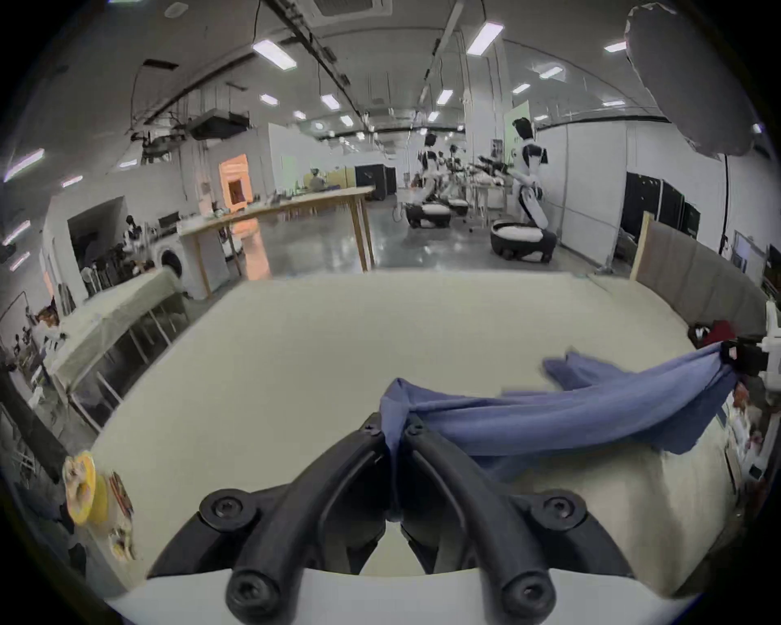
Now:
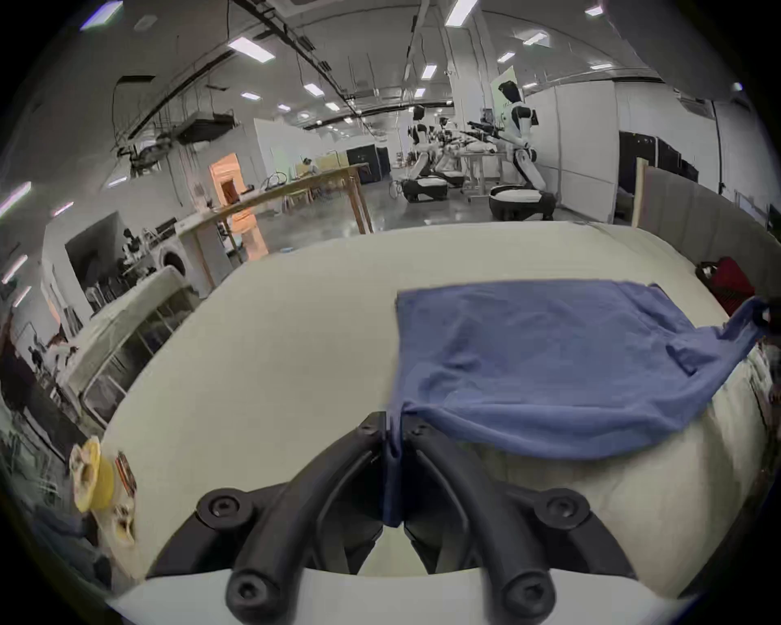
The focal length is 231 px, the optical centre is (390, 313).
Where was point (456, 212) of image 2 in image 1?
[456, 241]
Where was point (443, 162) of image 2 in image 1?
[449, 190]
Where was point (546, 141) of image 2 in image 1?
[553, 178]
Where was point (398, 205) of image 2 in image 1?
[400, 229]
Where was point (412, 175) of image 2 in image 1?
[417, 200]
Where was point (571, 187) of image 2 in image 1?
[573, 226]
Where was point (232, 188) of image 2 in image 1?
[238, 187]
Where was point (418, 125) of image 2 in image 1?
[429, 151]
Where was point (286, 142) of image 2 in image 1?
[297, 150]
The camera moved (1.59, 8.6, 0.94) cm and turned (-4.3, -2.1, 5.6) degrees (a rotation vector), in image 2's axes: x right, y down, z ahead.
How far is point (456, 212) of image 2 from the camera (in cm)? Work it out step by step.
Same point in image 1: (456, 241)
Lens distortion: too large to triangulate
Depth by eye ≈ 274.4 cm
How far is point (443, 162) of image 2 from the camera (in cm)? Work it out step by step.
Same point in image 1: (449, 190)
Lens distortion: too large to triangulate
Depth by eye ≈ 402.0 cm
